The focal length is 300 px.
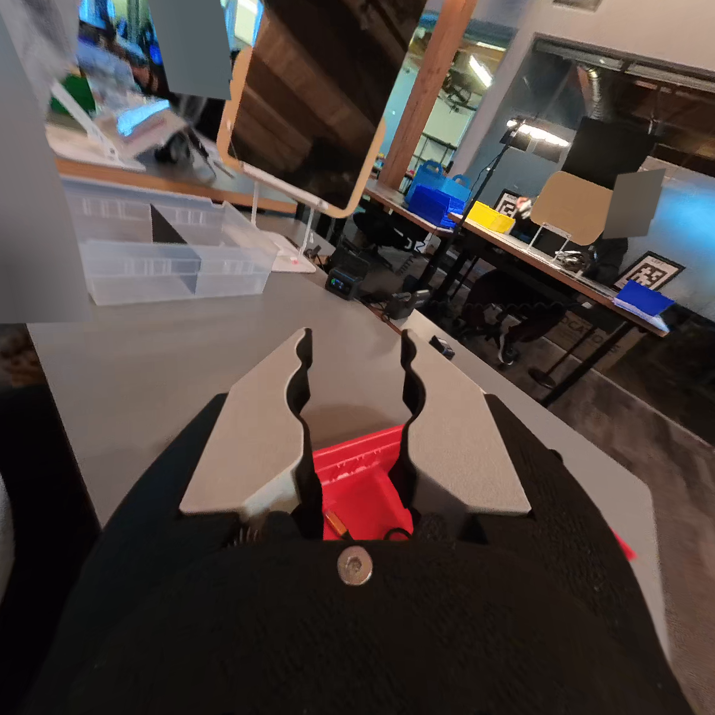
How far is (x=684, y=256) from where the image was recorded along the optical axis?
2.75 metres

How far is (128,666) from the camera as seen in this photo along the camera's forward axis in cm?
4.0

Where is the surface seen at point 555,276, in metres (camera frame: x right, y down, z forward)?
(0.990, -0.405, 1.500)

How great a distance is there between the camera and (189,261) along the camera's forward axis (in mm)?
461

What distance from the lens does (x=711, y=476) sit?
2.42 m

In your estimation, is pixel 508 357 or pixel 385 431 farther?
pixel 508 357

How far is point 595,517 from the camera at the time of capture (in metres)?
0.06

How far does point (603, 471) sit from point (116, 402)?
2.646 ft

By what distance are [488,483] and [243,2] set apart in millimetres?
7061

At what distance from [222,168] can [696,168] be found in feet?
12.78

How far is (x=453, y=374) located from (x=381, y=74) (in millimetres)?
785

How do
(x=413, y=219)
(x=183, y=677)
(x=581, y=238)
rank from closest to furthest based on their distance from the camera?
(x=183, y=677) < (x=581, y=238) < (x=413, y=219)

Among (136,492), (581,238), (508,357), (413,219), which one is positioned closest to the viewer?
(136,492)

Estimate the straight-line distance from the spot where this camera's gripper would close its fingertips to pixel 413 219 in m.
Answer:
2.00

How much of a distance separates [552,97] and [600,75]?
0.39 meters

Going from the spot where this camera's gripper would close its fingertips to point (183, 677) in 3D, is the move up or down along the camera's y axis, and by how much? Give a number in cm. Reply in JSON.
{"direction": "down", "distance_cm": 5.5}

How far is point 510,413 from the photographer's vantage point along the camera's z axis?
0.09m

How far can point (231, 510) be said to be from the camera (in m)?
0.06

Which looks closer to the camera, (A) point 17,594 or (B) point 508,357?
(A) point 17,594

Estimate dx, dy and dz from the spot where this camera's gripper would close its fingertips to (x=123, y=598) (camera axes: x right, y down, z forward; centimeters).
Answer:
(-3.9, 5.4, -10.3)

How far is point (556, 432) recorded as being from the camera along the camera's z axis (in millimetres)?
633

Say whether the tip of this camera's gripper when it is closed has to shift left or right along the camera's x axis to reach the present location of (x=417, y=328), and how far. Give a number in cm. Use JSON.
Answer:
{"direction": "right", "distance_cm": 15.3}

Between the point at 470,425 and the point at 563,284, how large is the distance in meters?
1.93

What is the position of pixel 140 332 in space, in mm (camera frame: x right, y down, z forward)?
(-302, -35, 418)

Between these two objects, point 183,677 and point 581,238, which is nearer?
point 183,677

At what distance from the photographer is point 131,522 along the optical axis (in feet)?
0.20

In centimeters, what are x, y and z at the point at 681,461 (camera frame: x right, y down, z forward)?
(259.9, 83.8, 240.8)
